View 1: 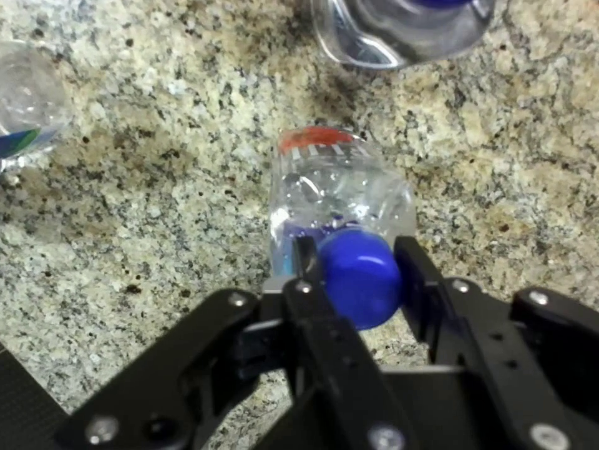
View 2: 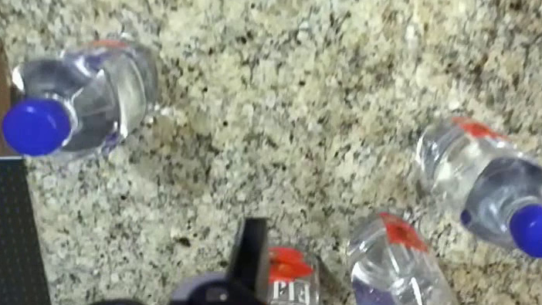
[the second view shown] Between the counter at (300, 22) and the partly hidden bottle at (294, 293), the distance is 21.8 cm.
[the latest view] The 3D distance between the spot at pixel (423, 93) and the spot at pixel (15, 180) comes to 122.5 cm.
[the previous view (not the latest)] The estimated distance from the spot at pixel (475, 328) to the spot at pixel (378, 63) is 11.4 cm.
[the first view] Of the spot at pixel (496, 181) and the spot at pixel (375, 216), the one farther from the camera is the spot at pixel (496, 181).
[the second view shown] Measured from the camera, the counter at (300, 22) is 47.0 cm away.
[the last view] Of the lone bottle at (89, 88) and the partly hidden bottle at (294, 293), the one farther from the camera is the partly hidden bottle.
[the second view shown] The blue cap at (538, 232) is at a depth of 32.2 cm.
